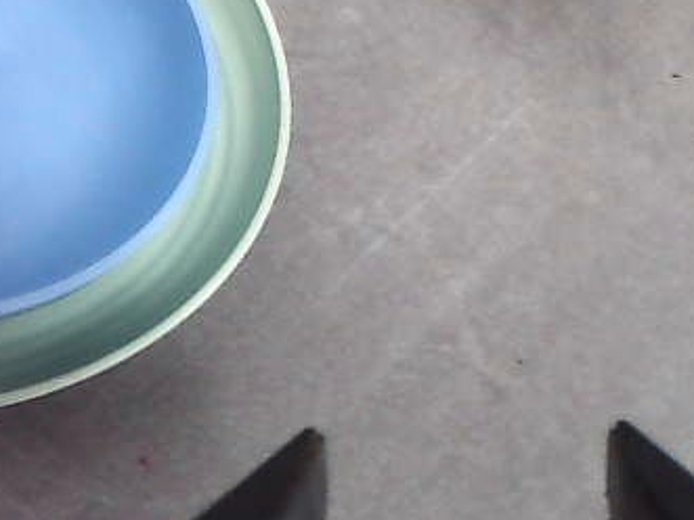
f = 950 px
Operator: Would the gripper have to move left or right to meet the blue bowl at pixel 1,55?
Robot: left
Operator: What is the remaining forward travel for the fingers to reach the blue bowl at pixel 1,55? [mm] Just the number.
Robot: 181
